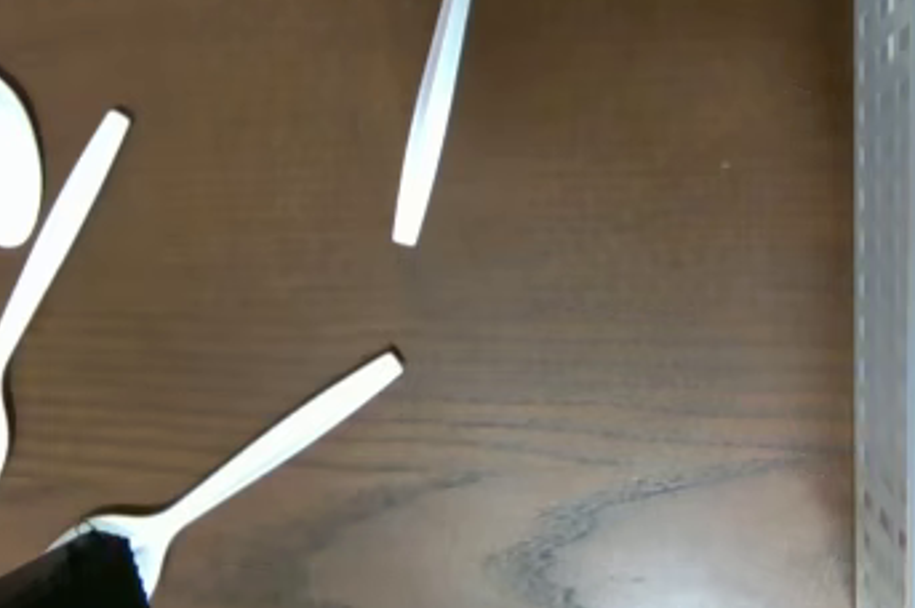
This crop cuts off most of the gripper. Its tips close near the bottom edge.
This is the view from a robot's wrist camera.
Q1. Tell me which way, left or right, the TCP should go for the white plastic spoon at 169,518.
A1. left

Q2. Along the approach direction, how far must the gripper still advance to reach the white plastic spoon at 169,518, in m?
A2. about 0.164 metres

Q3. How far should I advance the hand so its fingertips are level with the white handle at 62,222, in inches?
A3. about 8.2 inches

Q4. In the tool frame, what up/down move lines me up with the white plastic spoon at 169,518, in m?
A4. down by 0.138 metres

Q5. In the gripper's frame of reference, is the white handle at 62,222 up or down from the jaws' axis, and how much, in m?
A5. down by 0.044 metres

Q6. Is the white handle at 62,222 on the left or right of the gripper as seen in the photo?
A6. left

